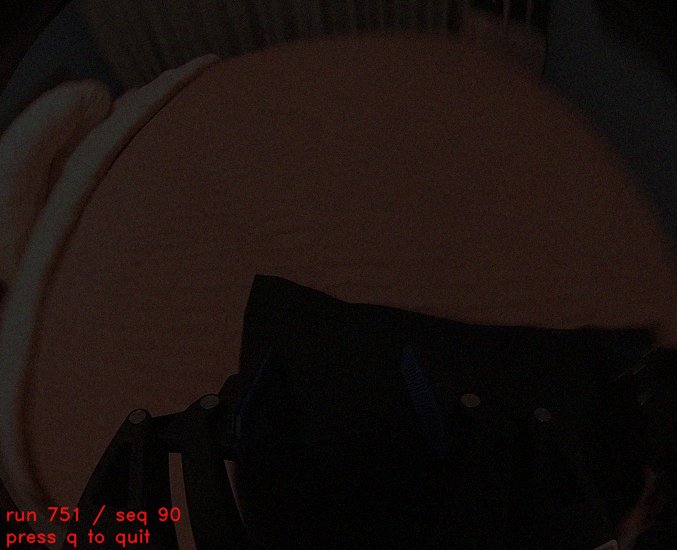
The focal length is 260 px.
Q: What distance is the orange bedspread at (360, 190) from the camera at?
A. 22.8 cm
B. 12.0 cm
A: A
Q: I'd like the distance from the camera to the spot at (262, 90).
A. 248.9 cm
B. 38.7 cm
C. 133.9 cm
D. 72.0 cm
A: B
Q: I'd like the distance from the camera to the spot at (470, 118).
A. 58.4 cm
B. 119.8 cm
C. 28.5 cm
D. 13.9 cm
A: C
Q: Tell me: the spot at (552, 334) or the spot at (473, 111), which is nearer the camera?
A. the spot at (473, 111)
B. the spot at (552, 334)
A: B
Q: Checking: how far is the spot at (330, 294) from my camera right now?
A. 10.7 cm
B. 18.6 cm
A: B
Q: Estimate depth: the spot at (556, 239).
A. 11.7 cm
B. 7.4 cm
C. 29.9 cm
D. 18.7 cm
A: D
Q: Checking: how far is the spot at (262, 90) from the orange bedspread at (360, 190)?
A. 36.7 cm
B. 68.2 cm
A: A
